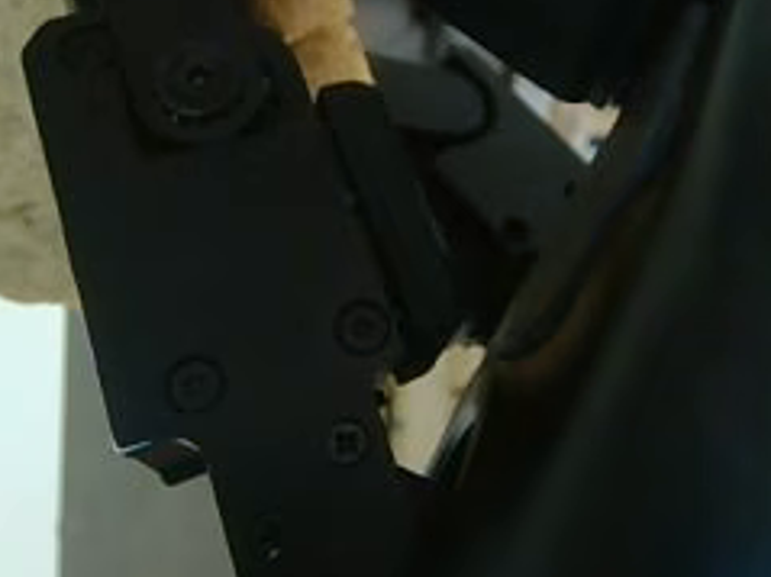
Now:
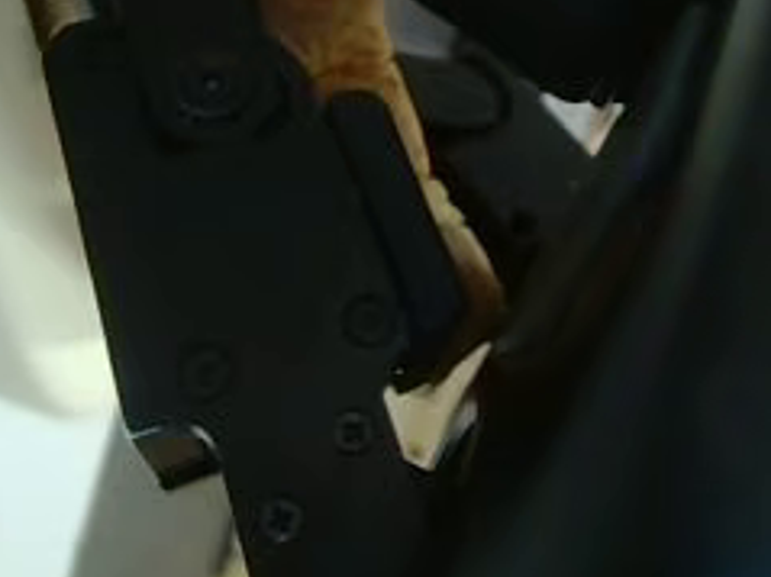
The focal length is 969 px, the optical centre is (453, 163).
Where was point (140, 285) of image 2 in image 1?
on the gripper
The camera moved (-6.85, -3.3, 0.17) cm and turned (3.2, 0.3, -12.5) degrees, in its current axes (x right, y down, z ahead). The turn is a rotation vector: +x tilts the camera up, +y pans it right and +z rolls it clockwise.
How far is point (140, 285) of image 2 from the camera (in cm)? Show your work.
In image 1: it moves with the camera, so can't triangulate
Estimated depth ≈ 7.6 cm
